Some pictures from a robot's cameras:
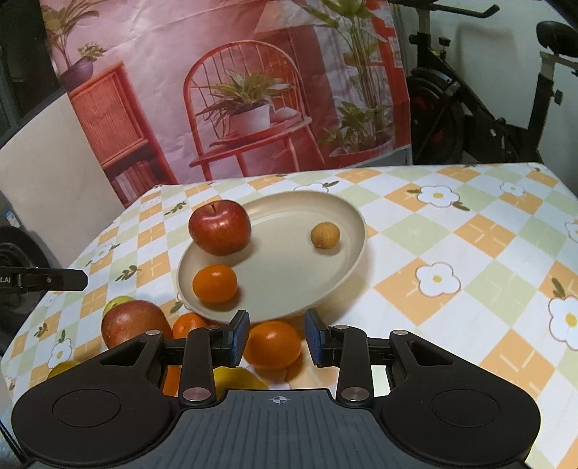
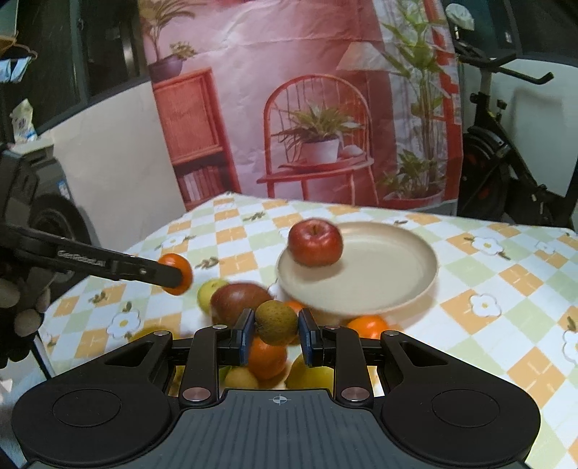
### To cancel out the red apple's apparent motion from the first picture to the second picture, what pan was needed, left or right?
Right.

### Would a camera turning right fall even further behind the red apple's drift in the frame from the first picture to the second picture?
No.

